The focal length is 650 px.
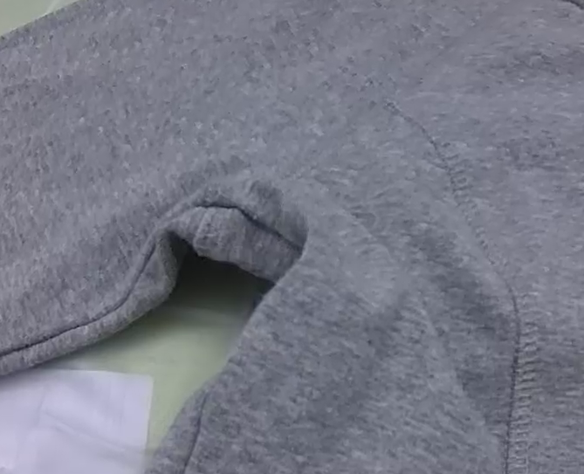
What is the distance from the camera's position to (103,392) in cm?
16.0

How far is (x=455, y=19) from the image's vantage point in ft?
0.762

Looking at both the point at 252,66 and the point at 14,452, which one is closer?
the point at 14,452

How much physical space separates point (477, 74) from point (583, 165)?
0.047m

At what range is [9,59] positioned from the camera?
228mm

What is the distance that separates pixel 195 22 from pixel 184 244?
108 millimetres

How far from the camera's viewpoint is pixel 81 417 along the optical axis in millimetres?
156

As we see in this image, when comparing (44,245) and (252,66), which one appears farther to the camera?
(252,66)

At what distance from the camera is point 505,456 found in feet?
0.453

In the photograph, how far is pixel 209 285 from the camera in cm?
17.7

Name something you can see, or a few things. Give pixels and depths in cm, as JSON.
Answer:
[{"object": "grey hoodie", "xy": [381, 181], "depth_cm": 18.2}]

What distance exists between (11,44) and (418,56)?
15.4cm

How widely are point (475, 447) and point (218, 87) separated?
140 mm

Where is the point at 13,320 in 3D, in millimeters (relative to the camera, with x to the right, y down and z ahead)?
(-75, 20, 163)

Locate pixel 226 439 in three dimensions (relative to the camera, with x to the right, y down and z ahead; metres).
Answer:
(-0.013, 0.041, 0.128)

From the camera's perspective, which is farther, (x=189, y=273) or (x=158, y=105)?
(x=158, y=105)

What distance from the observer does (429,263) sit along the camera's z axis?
164 mm

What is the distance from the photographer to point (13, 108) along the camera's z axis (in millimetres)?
213
